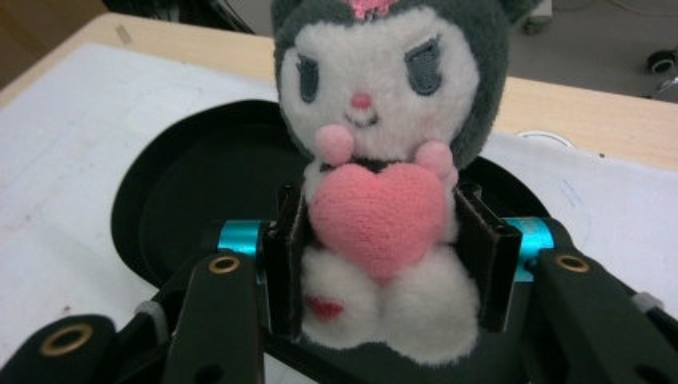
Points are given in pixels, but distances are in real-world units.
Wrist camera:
Q1. How far do you reckon the spot at pixel (562, 63) is from the spot at pixel (602, 104)? Tell me briefly.
A1. It comes to 42 inches.

Q2. how far is the spot at pixel (325, 104) from the spot at pixel (365, 205) in real life
Tell me briefly.
A2. Estimated: 1 inch.

Q3. Estimate the distance between the camera and the spot at pixel (602, 104). Tell me briefly.
A3. 11 inches.

Q4. Quick one: depth of the spot at pixel (562, 63)? Tell me briefly.
A4. 44 inches, roughly.

Q5. Of the spot at pixel (566, 274) and the spot at pixel (173, 234), which sits deeper in the scene? Tell me briefly.
A5. The spot at pixel (173, 234) sits farther back.

Q6. Need depth of the spot at pixel (365, 205) from the camera. Tell me briefly.
A6. That's 3 inches.

